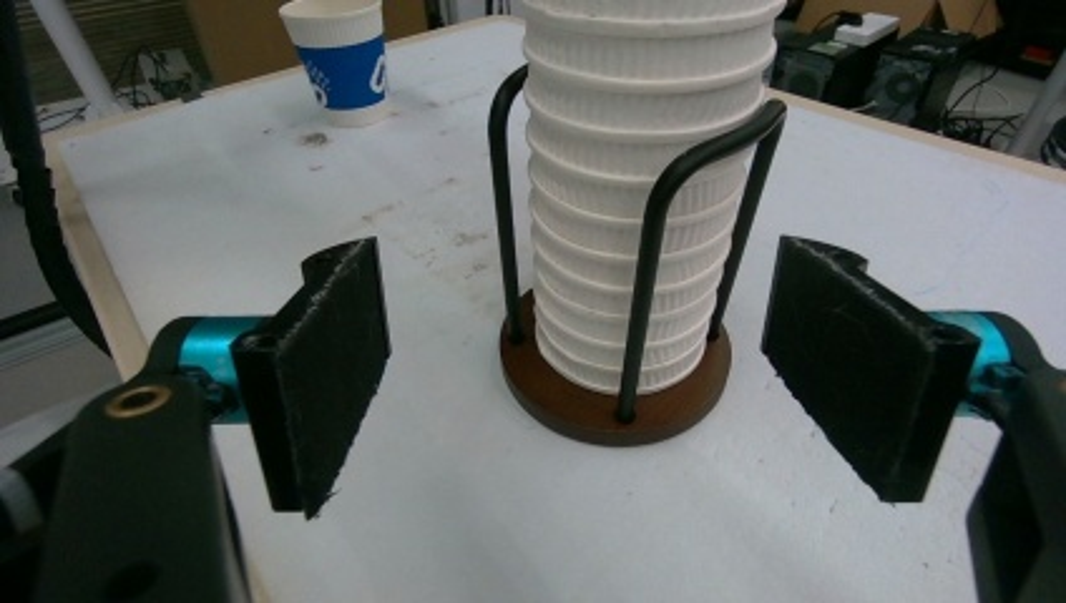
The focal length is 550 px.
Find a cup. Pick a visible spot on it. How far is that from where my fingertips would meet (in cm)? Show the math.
Where the fingertips would meet: at (575, 332), depth ≈ 11.2 cm
Cup: at (335, 28), depth ≈ 42.0 cm
Ahead = object depth - fingertip depth = 42.0 - 11.2 = 30.8 cm
Right of the fingertips ≈ -16.1 cm
Down from the fingertips ≈ -21.7 cm
Straight-line distance = √(ahead² + right² + down²) = √(30.8² + (-16.1)² + (-21.7)²) = 41.0 cm
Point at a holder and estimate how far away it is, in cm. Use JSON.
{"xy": [594, 418], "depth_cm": 22.1}
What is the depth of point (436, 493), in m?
0.21
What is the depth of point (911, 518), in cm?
19.8
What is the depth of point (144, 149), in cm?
45.8
